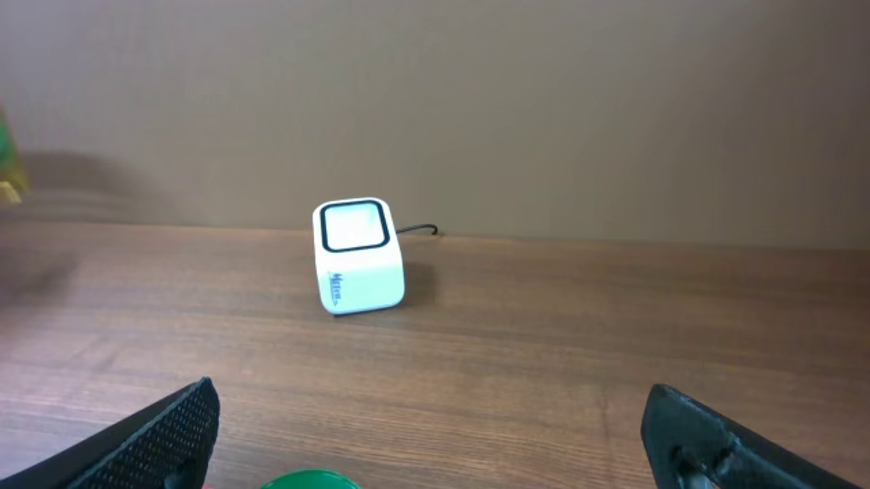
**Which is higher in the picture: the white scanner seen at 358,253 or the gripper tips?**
the white scanner seen at 358,253

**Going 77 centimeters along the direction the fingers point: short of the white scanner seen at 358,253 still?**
no

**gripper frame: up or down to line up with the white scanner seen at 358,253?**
down

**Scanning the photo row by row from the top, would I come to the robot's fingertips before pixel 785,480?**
yes

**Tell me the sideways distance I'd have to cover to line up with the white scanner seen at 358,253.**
left by 79 millimeters

